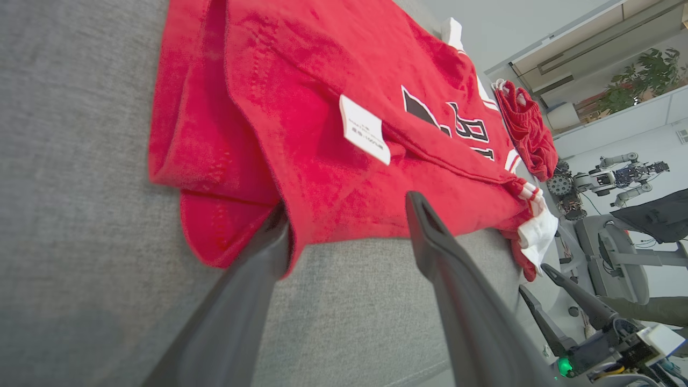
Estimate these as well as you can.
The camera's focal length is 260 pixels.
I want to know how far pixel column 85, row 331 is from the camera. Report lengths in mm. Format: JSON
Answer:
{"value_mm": 72}
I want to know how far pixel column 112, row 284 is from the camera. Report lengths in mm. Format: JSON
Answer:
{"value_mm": 77}
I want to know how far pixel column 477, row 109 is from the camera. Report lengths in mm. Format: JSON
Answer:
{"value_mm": 273}
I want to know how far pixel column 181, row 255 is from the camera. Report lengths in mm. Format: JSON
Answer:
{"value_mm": 90}
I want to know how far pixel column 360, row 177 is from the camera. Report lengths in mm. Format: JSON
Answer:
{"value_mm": 128}
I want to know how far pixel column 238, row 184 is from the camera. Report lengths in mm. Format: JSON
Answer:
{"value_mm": 93}
